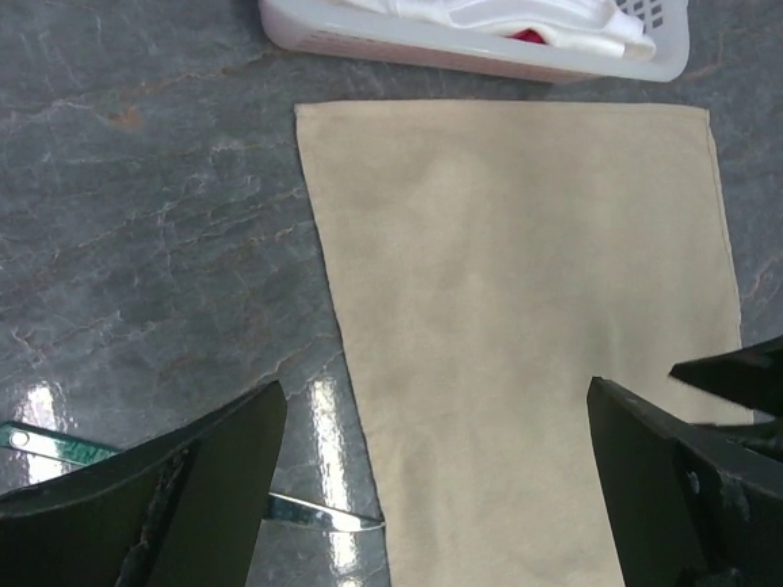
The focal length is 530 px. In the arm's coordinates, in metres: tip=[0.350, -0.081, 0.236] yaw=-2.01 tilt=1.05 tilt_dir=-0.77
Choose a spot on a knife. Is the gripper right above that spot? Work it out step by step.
Knife: pixel (19, 437)
Going straight down, the gripper lands at: (266, 382)
Gap right in the picture ≈ -0.127 m
Gap up in the picture ≈ -0.028 m
Picture right, in the arm's axes = (cos(yaw), sin(yaw)) = (cos(-2.01), sin(-2.01)) = (-0.425, -0.905)
Picture up, in the arm's axes = (-sin(yaw), cos(yaw)) = (0.905, -0.425)
Move = gap right × picture right + gap up × picture up = -0.127 × (-0.425, -0.905) + (-0.028) × (0.905, -0.425) = (0.029, 0.127) m
Goal = tip + move = (0.350, -0.081) + (0.029, 0.127) = (0.379, 0.046) m
Length of the move = √(0.029² + 0.127²) = 0.130 m
Lined up (within 0.02 m)? 0.130 ≥ 0.02, so no
